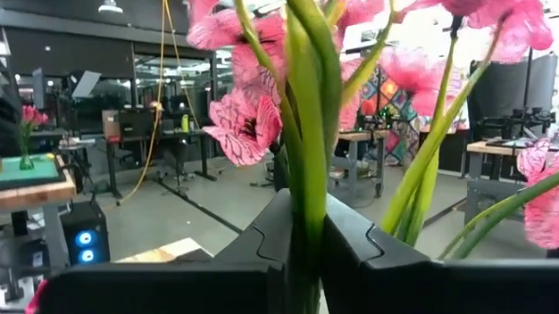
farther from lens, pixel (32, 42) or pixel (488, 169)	pixel (32, 42)
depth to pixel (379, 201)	3.38 m
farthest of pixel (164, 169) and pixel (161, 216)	pixel (164, 169)
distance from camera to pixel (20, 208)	1.16 m
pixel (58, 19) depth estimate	3.77 m
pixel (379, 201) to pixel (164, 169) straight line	3.07 m
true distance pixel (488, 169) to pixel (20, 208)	3.07 m
